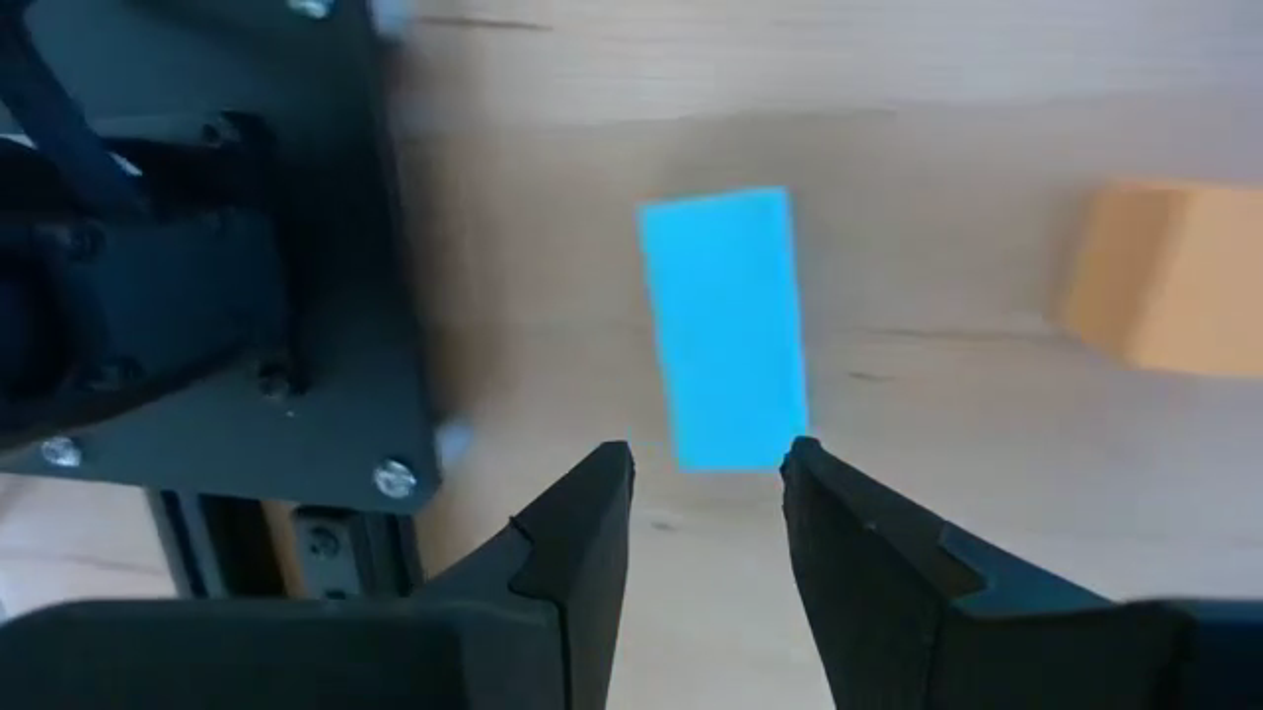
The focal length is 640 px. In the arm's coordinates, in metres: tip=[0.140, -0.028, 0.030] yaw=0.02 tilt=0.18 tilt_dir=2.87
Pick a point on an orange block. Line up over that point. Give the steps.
Orange block: at (1165, 279)
Spot straight below the gripper: (710, 405)
Gap right in the picture ≈ 0.079 m
Gap up in the picture ≈ 0.031 m
Picture right, in the arm's axes = (cos(yaw), sin(yaw)) = (cos(0.02), sin(0.02)) = (1.000, 0.020)
Picture up, in the arm's axes = (-sin(yaw), cos(yaw)) = (-0.020, 1.000)
Move = gap right × picture right + gap up × picture up = 0.079 × (1.000, 0.020) + 0.031 × (-0.020, 1.000) = (0.078, 0.033) m
New position = tip + move = (0.140, -0.028) + (0.078, 0.033) = (0.218, 0.005) m
Distance to move = √(0.078² + 0.033²) = 0.085 m
Lined up before moving (within 0.02 m)? 0.085 ≥ 0.02, so no
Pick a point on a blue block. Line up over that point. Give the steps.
Blue block: at (729, 326)
Spot straight below the gripper: (710, 405)
Gap right in the picture ≈ 0.003 m
Gap up in the picture ≈ 0.018 m
Picture right, in the arm's axes = (cos(yaw), sin(yaw)) = (cos(0.02), sin(0.02)) = (1.000, 0.020)
Picture up, in the arm's axes = (-sin(yaw), cos(yaw)) = (-0.020, 1.000)
Move = gap right × picture right + gap up × picture up = 0.003 × (1.000, 0.020) + 0.018 × (-0.020, 1.000) = (0.003, 0.018) m
New position = tip + move = (0.140, -0.028) + (0.003, 0.018) = (0.143, -0.010) m
Distance to move = √(0.003² + 0.018²) = 0.018 m
Lined up before moving (within 0.02 m)? 0.018 < 0.02, so yes
